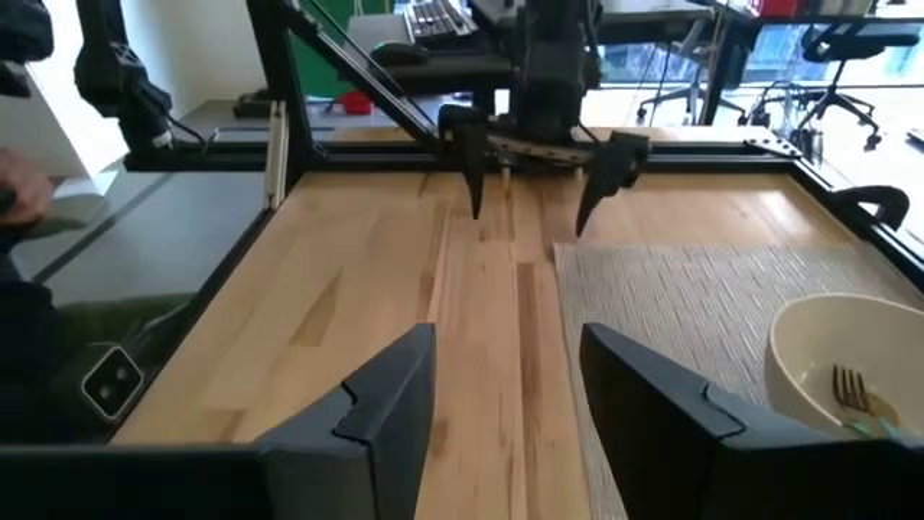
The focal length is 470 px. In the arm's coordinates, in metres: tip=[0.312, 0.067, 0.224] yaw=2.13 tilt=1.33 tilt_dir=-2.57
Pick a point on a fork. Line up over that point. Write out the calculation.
Fork: pixel (852, 389)
Spot straight below the gripper: below the image
Gap right in the image ≈ 0.271 m
Gap up in the image ≈ 0.160 m
Image right, in the arm's axes = (cos(yaw), sin(yaw)) = (cos(2.13), sin(2.13)) = (-0.531, 0.848)
Image up, in the arm's axes = (-sin(yaw), cos(yaw)) = (-0.848, -0.531)
Move = gap right · image right + gap up · image up = 0.271 · (-0.531, 0.848) + 0.160 · (-0.848, -0.531) = (-0.280, 0.145) m
Target = tip + move = (0.312, 0.067) + (-0.280, 0.145) = (0.032, 0.212) m
Length of the move = √((-0.280)² + 0.145²) = 0.315 m
Lined up before the move (within 0.02 m)? 0.315 ≥ 0.02, so no
